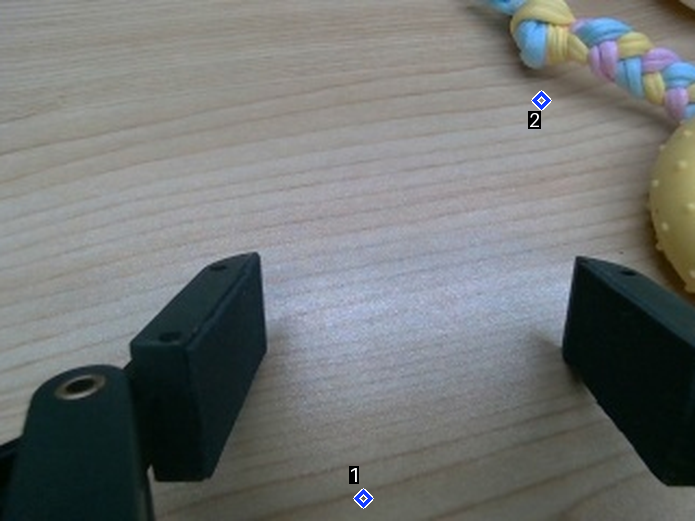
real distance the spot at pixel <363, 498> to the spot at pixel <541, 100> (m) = 0.123
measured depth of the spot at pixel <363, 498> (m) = 0.092
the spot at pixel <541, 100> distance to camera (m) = 0.143
